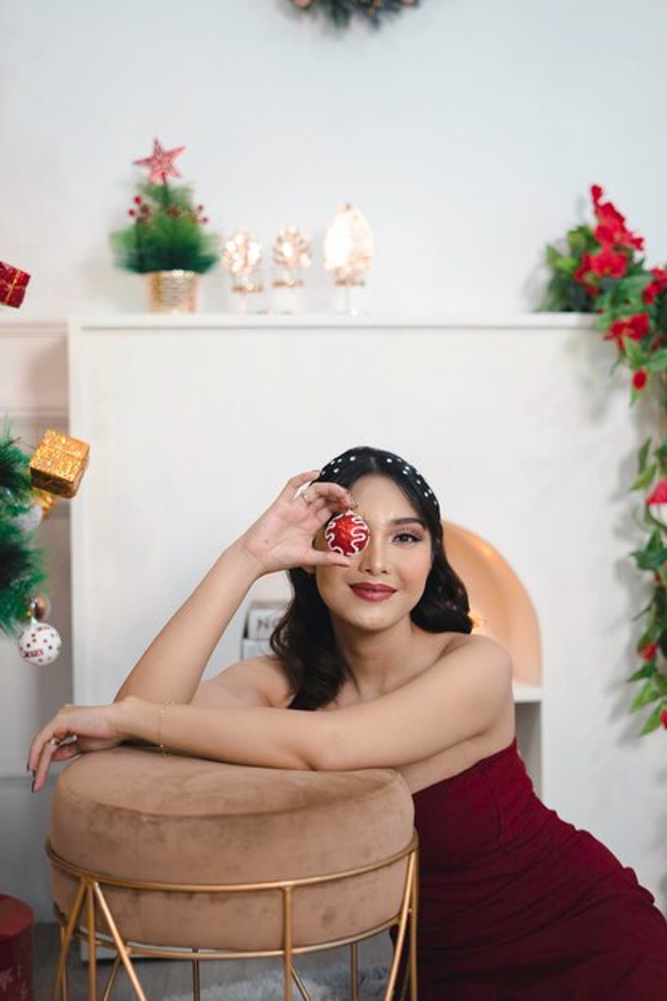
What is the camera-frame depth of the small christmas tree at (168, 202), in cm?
286.5
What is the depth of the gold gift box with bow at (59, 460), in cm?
185.2
